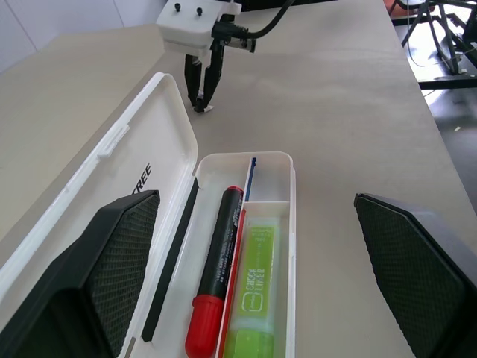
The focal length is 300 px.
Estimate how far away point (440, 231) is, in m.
0.067
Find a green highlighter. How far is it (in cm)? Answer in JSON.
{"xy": [249, 339], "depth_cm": 14.2}
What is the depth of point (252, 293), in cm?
16.0
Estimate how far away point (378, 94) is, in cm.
30.5
